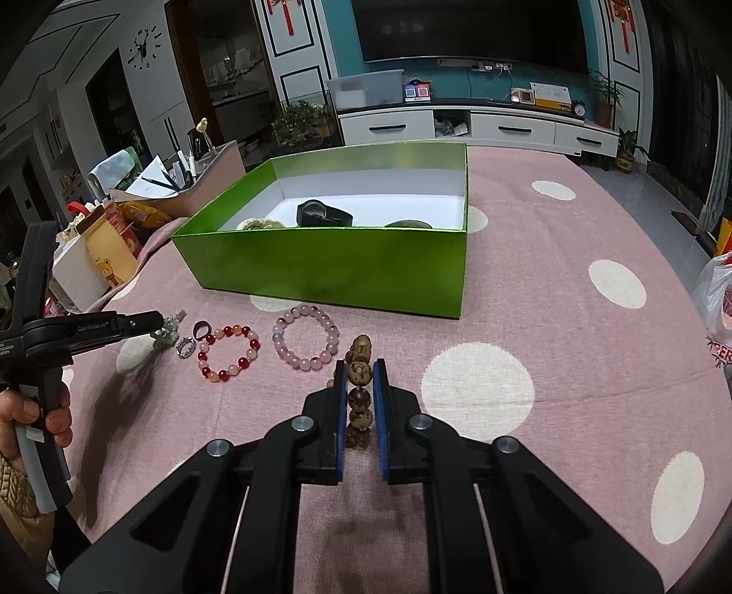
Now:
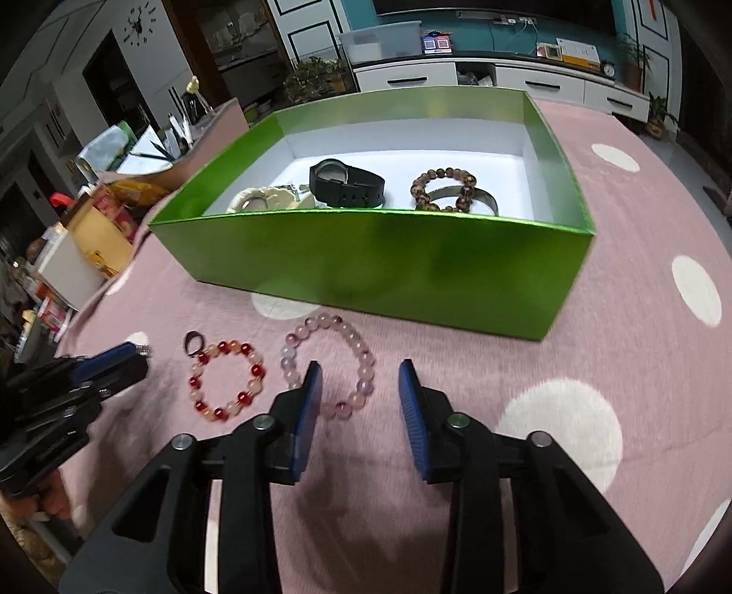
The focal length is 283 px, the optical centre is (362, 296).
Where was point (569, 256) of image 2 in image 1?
[454, 248]
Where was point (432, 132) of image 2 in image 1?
[393, 180]
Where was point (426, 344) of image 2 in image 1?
[375, 322]
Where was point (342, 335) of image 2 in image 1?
[317, 319]
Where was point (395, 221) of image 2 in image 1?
[354, 235]
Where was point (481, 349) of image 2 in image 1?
[413, 325]
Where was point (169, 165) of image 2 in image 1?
[175, 193]
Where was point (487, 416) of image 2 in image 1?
[417, 366]
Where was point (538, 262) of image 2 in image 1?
[435, 254]
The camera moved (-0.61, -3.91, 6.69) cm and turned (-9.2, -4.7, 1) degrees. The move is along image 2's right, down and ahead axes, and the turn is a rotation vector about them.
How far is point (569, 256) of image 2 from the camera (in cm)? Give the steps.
Same point in image 1: (454, 248)
Lens distortion: too large to triangulate
Depth ≈ 7.6 cm
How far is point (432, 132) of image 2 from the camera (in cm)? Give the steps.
Same point in image 1: (393, 180)
Lens distortion: too large to triangulate
Depth ≈ 24.0 cm
